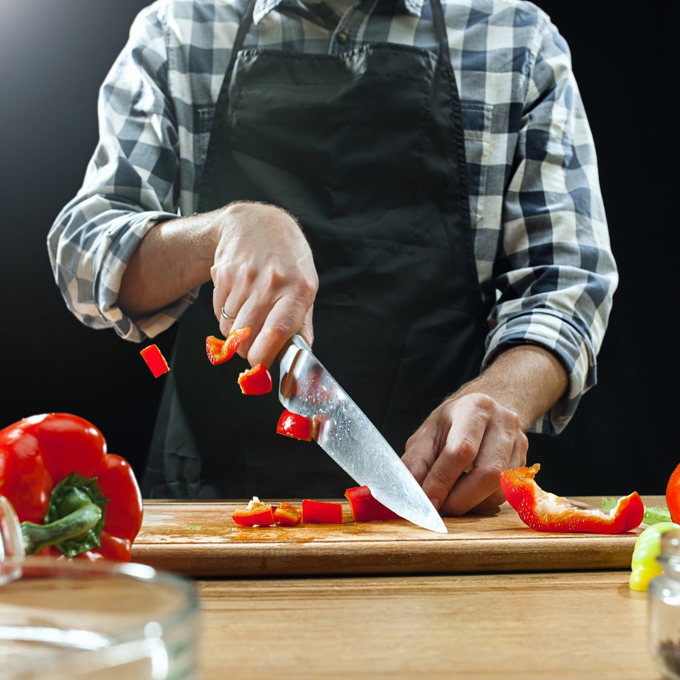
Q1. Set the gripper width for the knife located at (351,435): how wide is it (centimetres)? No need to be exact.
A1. Around 4 cm across.

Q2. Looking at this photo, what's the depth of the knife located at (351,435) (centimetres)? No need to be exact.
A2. I'd estimate 94 cm.

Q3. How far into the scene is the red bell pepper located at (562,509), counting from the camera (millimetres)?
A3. Maybe 855 mm.

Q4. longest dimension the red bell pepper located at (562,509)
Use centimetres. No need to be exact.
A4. I'd guess 11 cm.

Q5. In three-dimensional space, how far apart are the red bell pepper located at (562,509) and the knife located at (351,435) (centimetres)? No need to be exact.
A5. Best guess: 19 cm.

